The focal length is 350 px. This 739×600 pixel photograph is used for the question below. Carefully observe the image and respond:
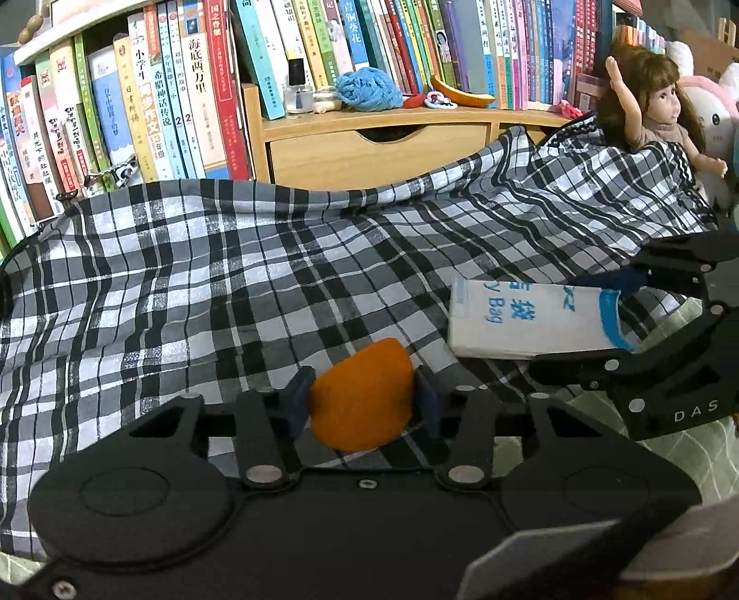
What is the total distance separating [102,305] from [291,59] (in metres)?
0.269

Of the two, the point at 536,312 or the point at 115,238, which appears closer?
the point at 536,312

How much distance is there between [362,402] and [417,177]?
0.238 meters

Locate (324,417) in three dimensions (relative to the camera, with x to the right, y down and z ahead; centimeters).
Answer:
(-1.6, 4.9, 12.9)

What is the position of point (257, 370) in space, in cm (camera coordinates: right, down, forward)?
(-5.7, 4.1, 17.2)

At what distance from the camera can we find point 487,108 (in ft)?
1.109

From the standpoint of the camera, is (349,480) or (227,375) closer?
(349,480)

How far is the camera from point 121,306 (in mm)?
213

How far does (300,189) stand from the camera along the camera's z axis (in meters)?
0.287

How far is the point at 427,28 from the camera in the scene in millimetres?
304

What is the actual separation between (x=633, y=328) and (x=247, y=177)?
1.049 ft

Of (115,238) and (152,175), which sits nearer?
(115,238)

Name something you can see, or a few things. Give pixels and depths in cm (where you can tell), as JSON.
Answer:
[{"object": "checked cloth", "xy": [230, 286], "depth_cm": 23.0}, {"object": "white paper bag", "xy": [530, 318], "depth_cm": 19.0}, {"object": "doll", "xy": [655, 110]}, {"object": "blue yarn ball", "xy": [366, 90], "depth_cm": 27.9}]

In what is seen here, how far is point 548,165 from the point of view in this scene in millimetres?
358

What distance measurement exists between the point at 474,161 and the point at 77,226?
0.369m

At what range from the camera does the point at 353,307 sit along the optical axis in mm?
209

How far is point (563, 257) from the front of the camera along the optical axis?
9.65 inches

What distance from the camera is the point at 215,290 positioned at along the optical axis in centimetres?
22.8
